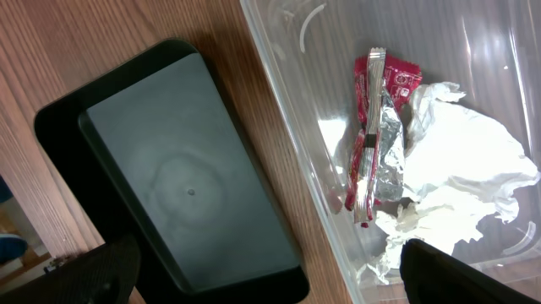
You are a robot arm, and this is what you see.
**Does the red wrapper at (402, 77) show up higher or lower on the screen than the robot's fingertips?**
higher

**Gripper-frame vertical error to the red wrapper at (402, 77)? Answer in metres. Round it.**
up 0.03 metres

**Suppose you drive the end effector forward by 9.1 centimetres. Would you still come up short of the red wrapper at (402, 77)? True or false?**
true

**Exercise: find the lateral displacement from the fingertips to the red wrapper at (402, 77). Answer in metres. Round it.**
right 0.10 metres

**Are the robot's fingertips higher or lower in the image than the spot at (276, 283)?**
higher

